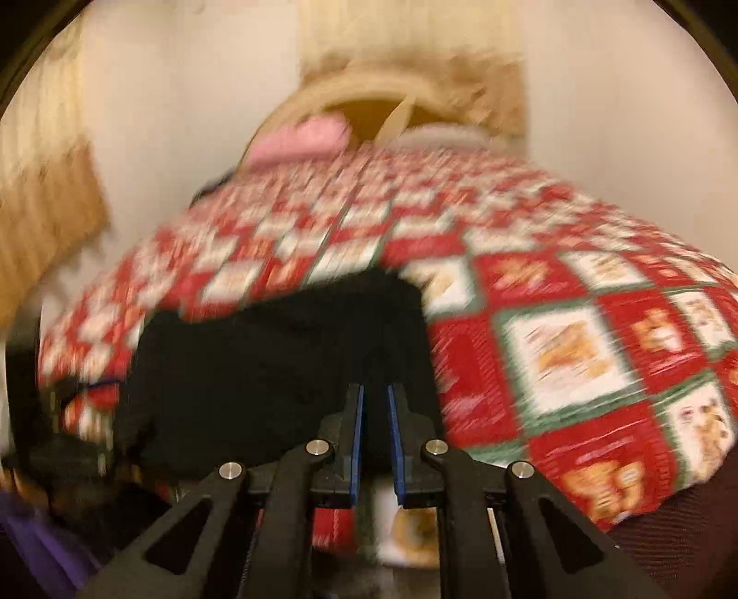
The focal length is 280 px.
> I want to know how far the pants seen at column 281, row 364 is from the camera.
It's 7.5 inches away.
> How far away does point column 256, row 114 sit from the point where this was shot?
About 61.6 inches.
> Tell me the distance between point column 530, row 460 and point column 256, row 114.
Somewhere around 92.1 inches.
